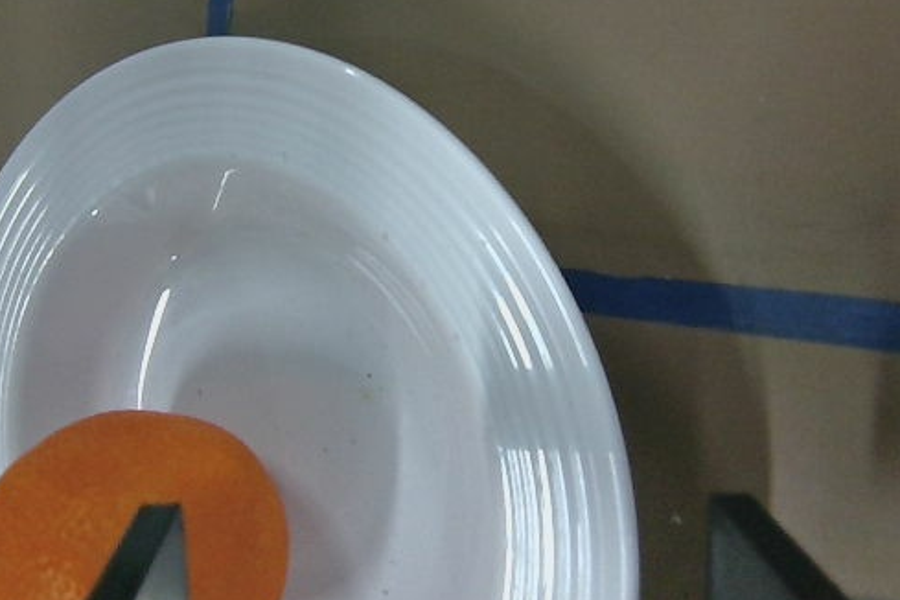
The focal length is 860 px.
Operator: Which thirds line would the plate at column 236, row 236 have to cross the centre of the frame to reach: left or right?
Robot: right
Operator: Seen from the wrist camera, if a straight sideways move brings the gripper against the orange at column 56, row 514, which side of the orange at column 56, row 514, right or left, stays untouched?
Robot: left
